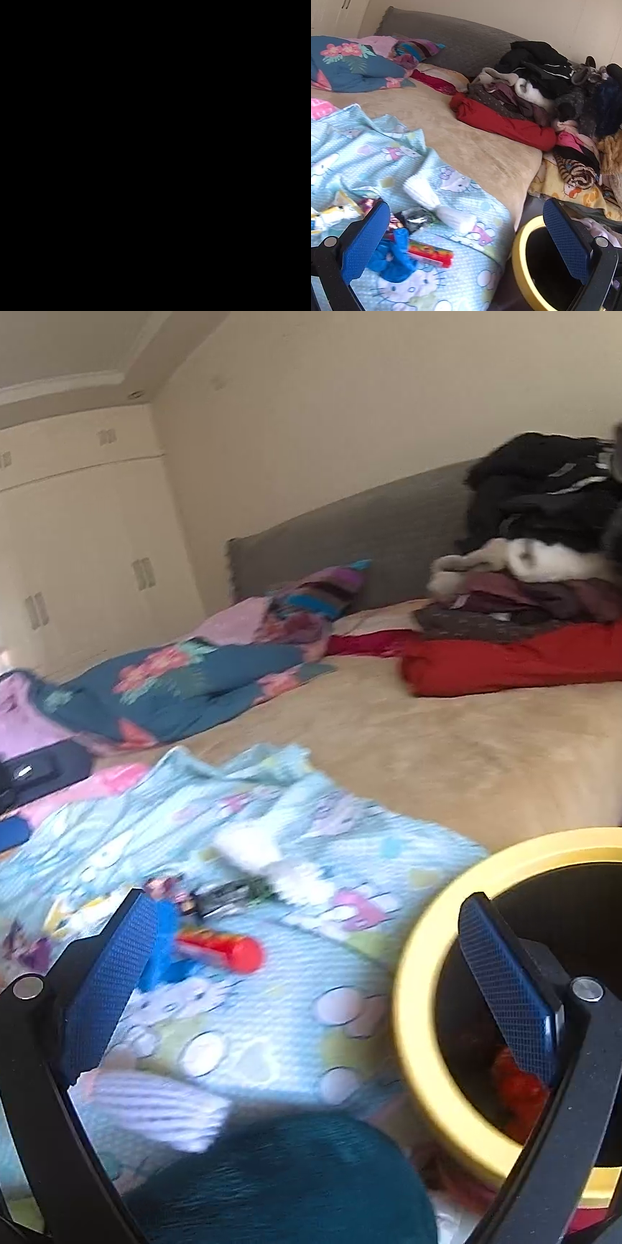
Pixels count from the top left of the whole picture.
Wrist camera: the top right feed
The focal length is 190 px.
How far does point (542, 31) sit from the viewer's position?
130.0cm

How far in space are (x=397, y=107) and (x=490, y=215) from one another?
1.907 feet

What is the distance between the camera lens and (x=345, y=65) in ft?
2.10

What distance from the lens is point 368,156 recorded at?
0.37 m

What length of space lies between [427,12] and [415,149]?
197.6 cm

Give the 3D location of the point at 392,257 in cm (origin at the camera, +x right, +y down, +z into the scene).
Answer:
(-9.3, 12.9, 19.8)

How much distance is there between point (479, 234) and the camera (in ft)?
1.04

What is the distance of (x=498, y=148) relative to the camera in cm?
70.3

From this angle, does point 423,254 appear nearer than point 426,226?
Yes

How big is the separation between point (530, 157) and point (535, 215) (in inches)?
11.86

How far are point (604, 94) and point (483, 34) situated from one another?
3.679 feet

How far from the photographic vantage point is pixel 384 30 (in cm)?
163.4

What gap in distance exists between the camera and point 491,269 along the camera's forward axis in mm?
275

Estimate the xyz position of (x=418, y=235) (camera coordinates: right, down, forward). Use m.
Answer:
(-0.077, 0.128, 0.275)

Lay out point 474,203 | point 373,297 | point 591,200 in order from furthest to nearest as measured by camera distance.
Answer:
point 591,200 > point 474,203 > point 373,297

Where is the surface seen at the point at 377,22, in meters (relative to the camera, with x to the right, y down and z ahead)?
(-1.239, -1.844, 1.912)

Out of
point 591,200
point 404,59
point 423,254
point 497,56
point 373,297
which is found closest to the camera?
point 373,297

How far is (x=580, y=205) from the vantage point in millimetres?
784

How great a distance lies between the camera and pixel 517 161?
660 millimetres

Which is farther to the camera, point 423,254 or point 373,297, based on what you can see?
point 423,254

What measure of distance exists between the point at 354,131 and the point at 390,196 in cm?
22.1

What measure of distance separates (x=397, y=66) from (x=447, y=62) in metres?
0.62

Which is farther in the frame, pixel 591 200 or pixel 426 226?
pixel 591 200
